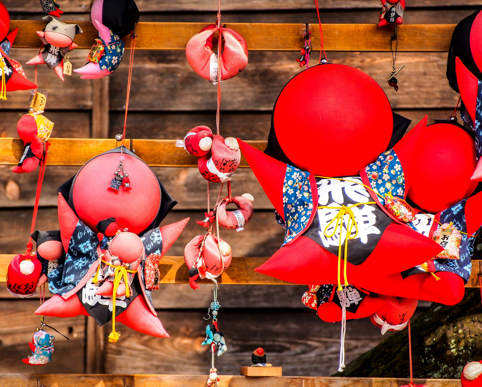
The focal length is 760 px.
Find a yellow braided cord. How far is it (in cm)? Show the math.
Location: (347, 238)
Opposite edges: (340, 179), (340, 290)
Apparent size = 290 − 179 = 111 px
Physical size ≈ 15.4 cm
Distance = focal length × physical size / apparent size = 760 × 15.4 / 111 = 105.4 cm
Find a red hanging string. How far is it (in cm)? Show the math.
Location: (128, 85)
Opposite edges: (121, 156), (134, 32)
Apparent size = √((134 − 121)² + (156 − 32)²) = 125 px
Physical size ≈ 20.2 cm
Distance = focal length × physical size / apparent size = 760 × 20.2 / 125 = 122.8 cm
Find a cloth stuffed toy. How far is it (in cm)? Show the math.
Location: (323, 160)
Opposite edges: (317, 66), (346, 284)
Apparent size = √((346 − 317)² + (284 − 66)²) = 220 px
Physical size ≈ 31.3 cm
Distance = focal length × physical size / apparent size = 760 × 31.3 / 220 = 108.1 cm
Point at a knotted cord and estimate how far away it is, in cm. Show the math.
Location: (37, 197)
Opposite edges: (28, 254), (47, 142)
Apparent size = √((47 − 28)² + (254 − 142)²) = 114 px
Physical size ≈ 18.0 cm
Distance = focal length × physical size / apparent size = 760 × 18.0 / 114 = 120.0 cm
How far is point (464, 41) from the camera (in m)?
1.16
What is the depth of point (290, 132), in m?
1.10
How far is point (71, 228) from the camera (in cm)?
110.8
